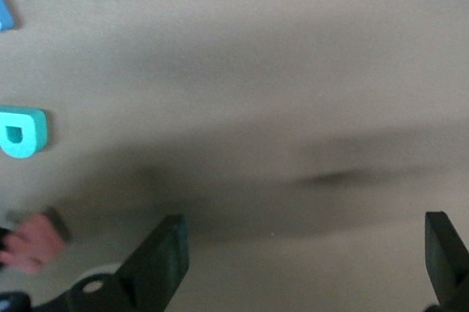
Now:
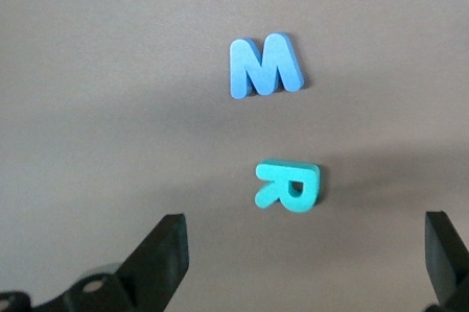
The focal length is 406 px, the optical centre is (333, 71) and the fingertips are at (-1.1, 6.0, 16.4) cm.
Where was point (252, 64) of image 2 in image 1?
out of view
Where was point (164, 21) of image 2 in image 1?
out of view
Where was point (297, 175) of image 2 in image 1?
[15, 121]
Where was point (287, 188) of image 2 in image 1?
[6, 134]
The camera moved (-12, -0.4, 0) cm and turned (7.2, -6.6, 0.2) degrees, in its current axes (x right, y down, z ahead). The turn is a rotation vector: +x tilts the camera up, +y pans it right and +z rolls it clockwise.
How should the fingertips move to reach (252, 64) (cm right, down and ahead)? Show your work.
Same point in image 1: out of view, so can't triangulate
Depth by eye ≈ 21.1 cm
Right of the camera = (x - centre x) × depth / focal length = (252 - 333) × 21.1 / 406 = -4.2 cm
Down from the camera = (y - centre y) × depth / focal length = (64 - 71) × 21.1 / 406 = -0.4 cm
Offset = (right, down, depth) - fingertips = (-4.2, -0.4, 21.1) - (-1.1, 6.0, 16.4) = (-3.1, -6.4, 4.7) cm
Would closing now pinch that exact spot? no
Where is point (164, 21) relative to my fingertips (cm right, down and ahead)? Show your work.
Same point in image 1: out of view, so can't triangulate
Depth by eye ≈ 22.5 cm
Right of the camera = (x - centre x) × depth / focal length = (164 - 333) × 22.5 / 406 = -9.4 cm
Down from the camera = (y - centre y) × depth / focal length = (21 - 71) × 22.5 / 406 = -2.8 cm
Offset = (right, down, depth) - fingertips = (-9.4, -2.8, 22.5) - (-1.1, 6.0, 16.4) = (-8.3, -8.8, 6.1) cm
Would closing now pinch that exact spot? no
